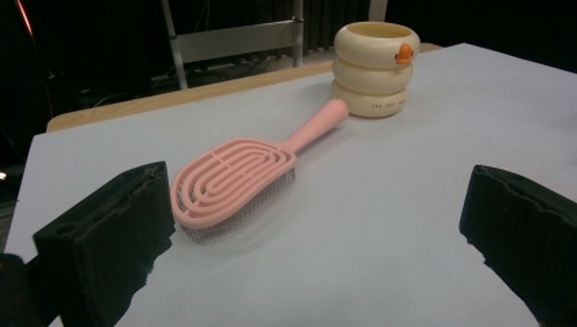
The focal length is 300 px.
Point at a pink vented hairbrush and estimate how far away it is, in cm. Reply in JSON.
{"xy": [246, 166], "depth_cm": 25.2}
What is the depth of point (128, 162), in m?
0.310
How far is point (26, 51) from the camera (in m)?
1.038
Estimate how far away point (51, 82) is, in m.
1.268
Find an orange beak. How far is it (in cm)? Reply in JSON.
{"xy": [403, 57], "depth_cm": 33.0}
